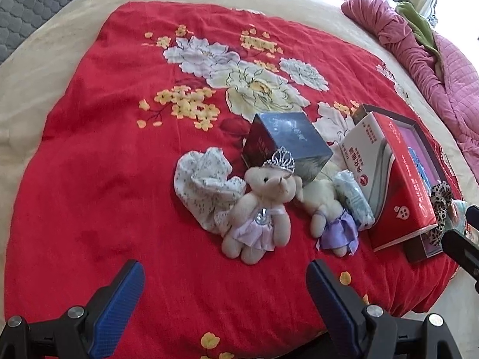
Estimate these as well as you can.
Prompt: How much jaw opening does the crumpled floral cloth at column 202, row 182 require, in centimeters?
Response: 5.3 cm

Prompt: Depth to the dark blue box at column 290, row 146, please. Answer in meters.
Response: 0.248 m

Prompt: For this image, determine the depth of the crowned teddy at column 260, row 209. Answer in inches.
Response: 9.2 in

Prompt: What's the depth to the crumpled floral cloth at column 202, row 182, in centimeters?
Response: 23.0 cm

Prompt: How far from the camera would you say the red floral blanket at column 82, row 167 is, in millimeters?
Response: 236 mm

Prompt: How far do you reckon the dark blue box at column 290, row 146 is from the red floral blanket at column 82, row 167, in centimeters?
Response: 23.6 cm

